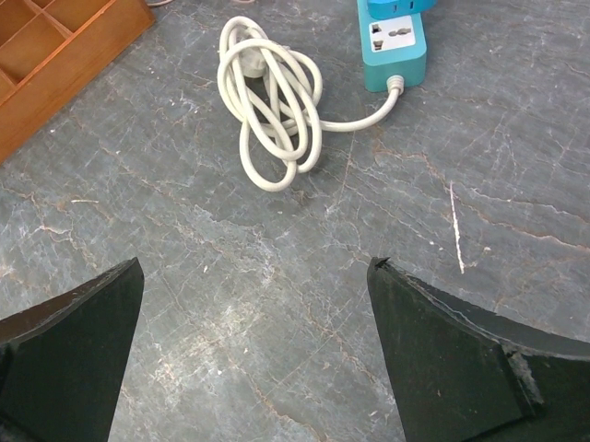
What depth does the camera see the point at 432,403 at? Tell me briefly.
0.098 m, roughly.
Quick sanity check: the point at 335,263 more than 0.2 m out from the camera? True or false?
true
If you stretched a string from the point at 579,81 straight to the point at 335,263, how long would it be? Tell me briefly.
approx 0.226 m
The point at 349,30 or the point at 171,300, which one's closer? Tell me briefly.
The point at 171,300, it seems.
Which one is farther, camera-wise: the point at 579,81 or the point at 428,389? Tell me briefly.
The point at 579,81 is further away.
